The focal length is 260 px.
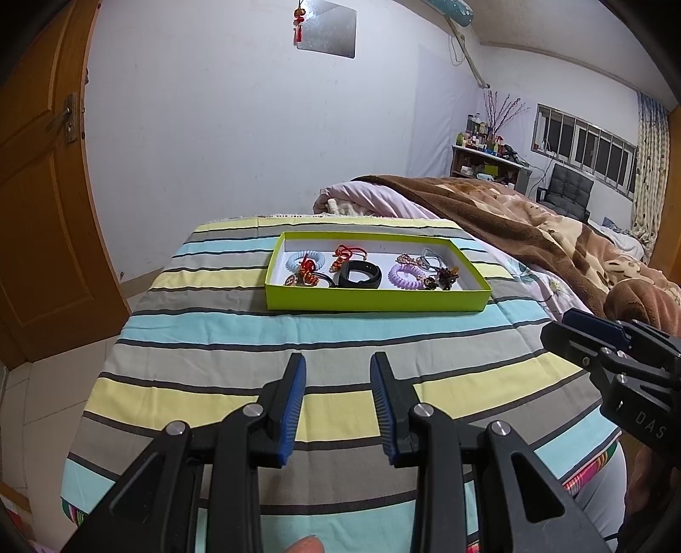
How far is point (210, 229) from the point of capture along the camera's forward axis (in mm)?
473

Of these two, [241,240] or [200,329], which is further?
[241,240]

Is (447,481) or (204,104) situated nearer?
(447,481)

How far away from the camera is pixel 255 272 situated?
1.158 feet

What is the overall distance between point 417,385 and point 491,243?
1.947 ft

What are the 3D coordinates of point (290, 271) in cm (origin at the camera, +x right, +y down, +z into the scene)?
(-6.3, -2.9, 35.5)

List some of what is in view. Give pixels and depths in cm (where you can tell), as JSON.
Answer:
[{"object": "black band", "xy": [357, 275]}, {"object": "pale blue spiral hair tie", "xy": [304, 260]}, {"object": "shelf", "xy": [490, 163], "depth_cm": 197.1}, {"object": "chair", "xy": [568, 191]}, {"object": "lime green tray", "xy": [375, 301], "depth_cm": 28.6}, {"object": "striped cloth", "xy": [256, 340], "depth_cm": 25.1}]

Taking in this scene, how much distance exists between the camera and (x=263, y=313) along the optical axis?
11.20 inches

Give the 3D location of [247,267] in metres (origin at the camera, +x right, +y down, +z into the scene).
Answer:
(-0.127, -0.035, 0.361)

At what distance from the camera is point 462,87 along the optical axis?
5.496 ft

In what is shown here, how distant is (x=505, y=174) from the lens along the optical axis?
190.3cm

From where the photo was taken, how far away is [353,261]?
0.354 m

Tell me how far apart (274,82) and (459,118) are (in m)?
1.824

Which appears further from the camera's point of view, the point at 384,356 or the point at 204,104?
the point at 204,104

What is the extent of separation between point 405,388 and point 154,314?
0.303 meters

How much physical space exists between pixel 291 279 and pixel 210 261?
0.496 ft

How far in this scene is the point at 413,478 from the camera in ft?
0.481

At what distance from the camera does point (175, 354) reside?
0.732ft
